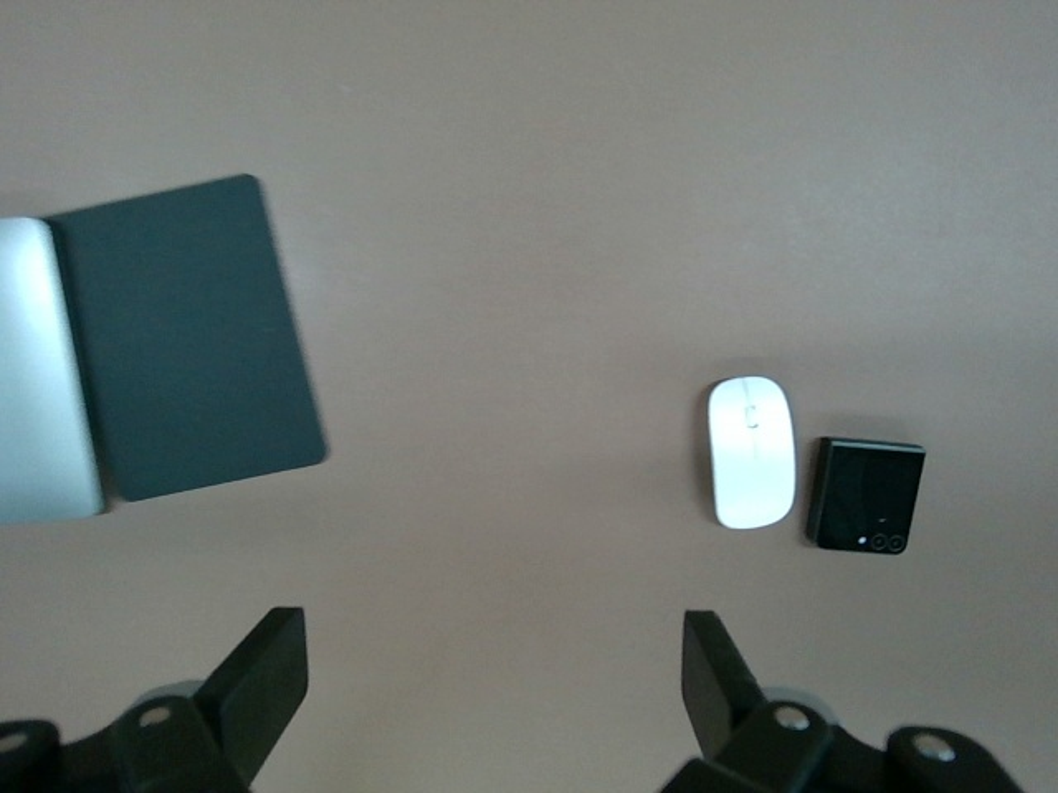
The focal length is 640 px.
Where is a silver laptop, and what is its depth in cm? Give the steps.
Pixel: (50, 474)
Endpoints: (52, 238), (52, 519)
Apparent size = 519 - 238 = 281 px
Actual size ≈ 19.8 cm
Distance from the camera = focal length · actual size / apparent size = 640 · 19.8 / 281 = 45.1 cm
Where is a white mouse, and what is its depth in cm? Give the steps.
Pixel: (751, 428)
Endpoints: (746, 376), (759, 526)
Apparent size = √((759 - 746)² + (526 - 376)²) = 151 px
Actual size ≈ 11.1 cm
Distance from the camera = focal length · actual size / apparent size = 640 · 11.1 / 151 = 47.0 cm
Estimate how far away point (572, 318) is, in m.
0.46
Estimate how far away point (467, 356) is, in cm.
46.0
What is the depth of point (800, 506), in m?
0.48
